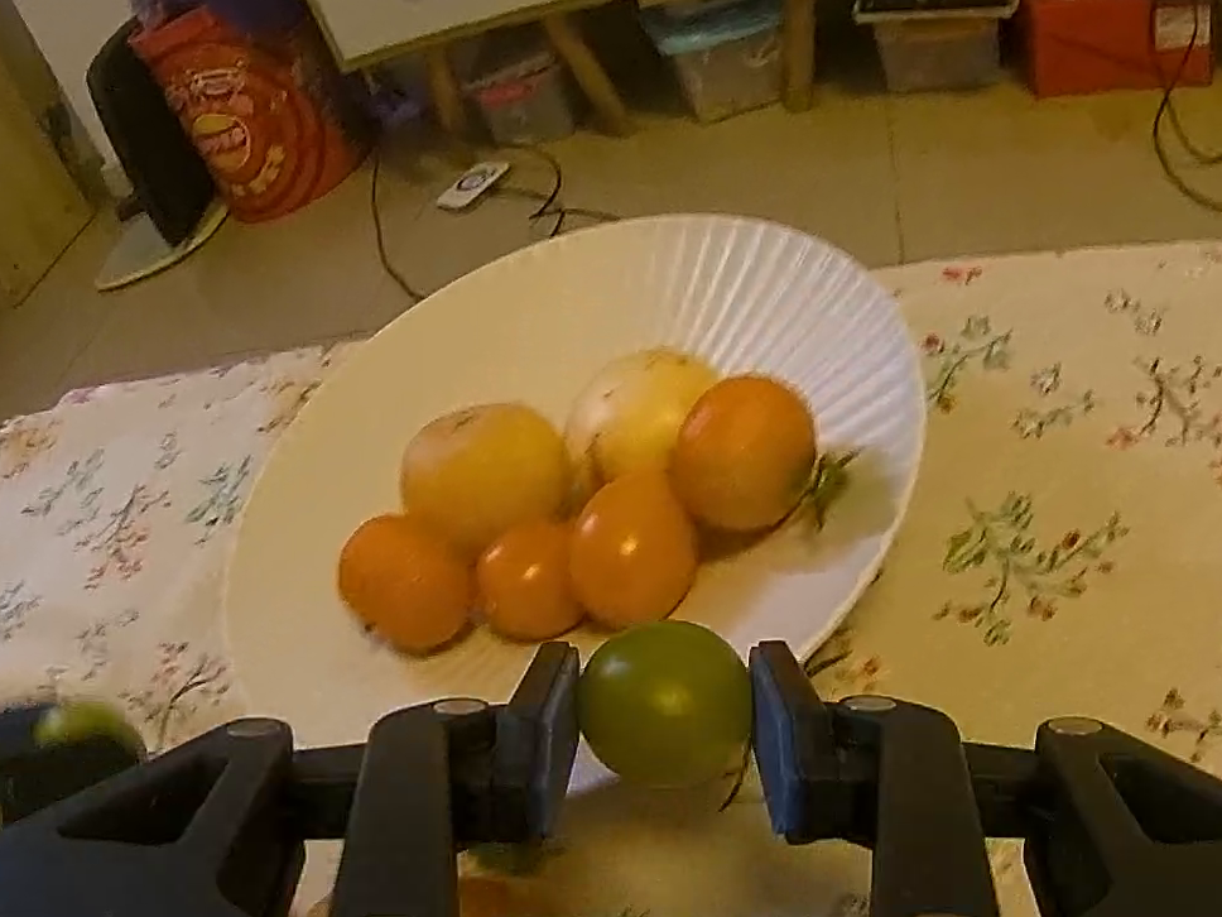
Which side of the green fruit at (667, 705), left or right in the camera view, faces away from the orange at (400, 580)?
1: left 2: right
2
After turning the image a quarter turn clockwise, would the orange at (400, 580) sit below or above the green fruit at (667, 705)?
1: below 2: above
2
